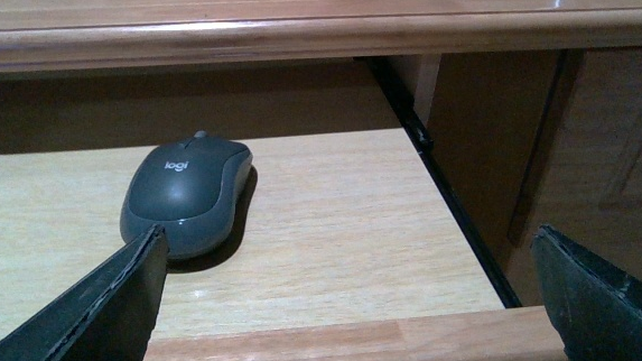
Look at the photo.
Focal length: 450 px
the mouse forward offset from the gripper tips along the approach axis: 9 cm
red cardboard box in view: nope
